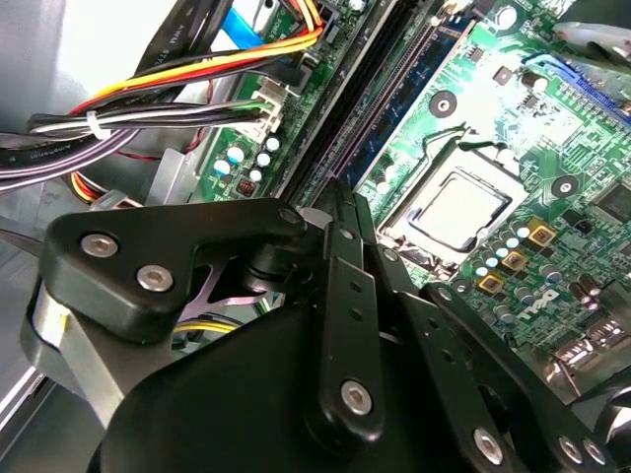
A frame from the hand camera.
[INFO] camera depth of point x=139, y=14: 7 in
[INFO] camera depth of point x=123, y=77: 7 in
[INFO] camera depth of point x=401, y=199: 8 in
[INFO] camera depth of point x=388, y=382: 3 in
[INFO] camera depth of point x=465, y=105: 7 in
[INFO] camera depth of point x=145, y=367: 3 in
